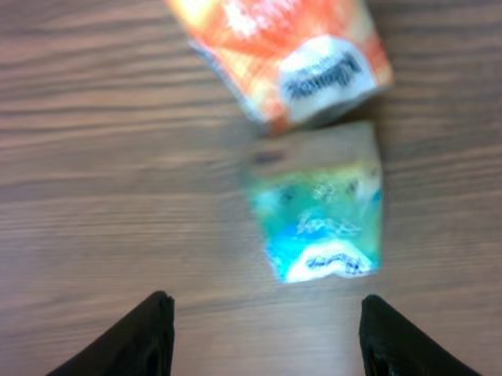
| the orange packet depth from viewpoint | 0.11 meters |
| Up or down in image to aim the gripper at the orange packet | up |
